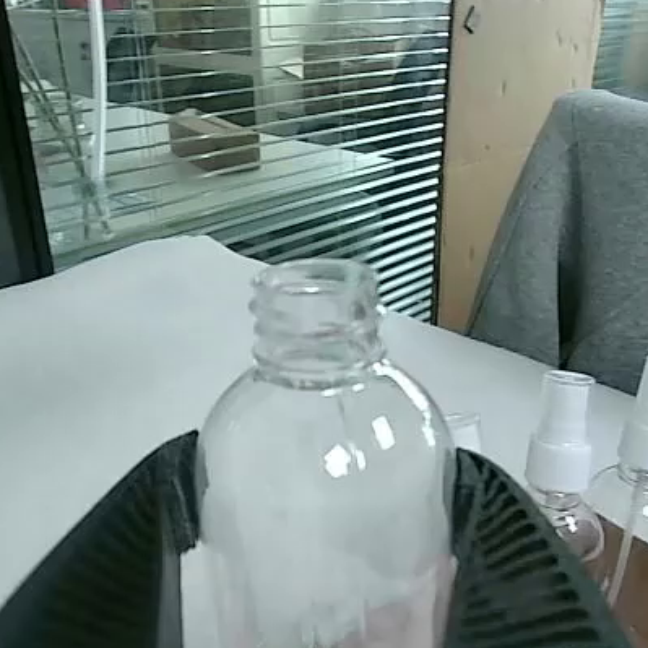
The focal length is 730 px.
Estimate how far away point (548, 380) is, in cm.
28.3
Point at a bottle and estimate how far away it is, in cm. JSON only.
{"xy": [327, 460], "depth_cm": 11.5}
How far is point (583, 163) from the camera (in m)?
0.62
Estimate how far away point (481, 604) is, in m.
0.09
